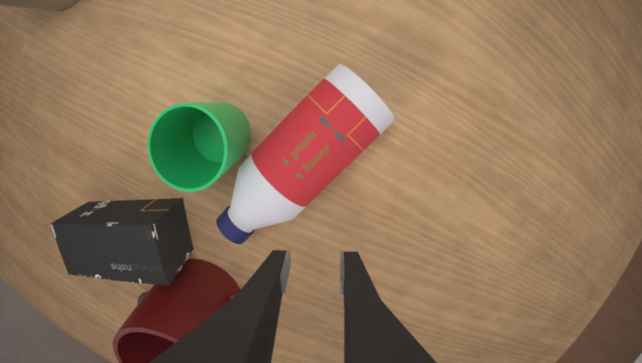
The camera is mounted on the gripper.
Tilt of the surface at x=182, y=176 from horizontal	90 degrees
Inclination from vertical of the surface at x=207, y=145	90 degrees
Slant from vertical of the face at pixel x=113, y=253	90 degrees
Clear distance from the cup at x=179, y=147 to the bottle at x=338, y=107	0.5 cm
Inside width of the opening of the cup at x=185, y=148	5.2 cm
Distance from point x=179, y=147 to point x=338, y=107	12.5 cm
